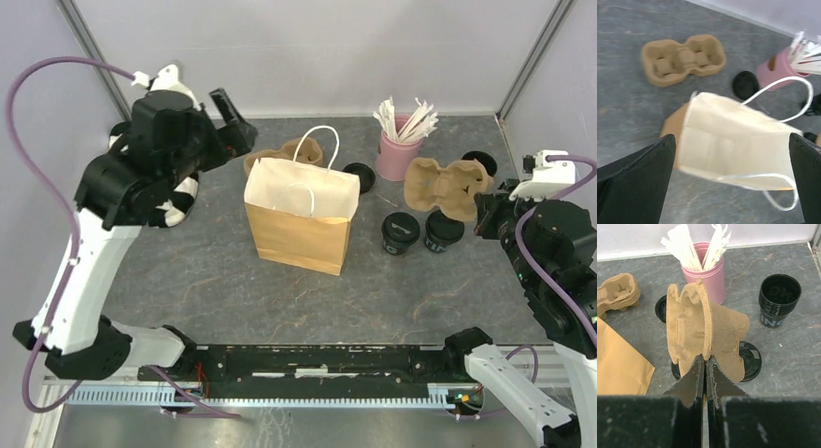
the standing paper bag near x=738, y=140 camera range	55 centimeters.
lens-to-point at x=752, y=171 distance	47 centimeters.
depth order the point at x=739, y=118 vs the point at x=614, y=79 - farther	The point at x=614, y=79.
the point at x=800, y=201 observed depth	12 centimeters.
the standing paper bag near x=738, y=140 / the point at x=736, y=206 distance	20 centimeters.
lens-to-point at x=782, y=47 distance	76 centimeters.
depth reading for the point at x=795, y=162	13 centimeters.
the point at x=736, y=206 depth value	58 centimeters.
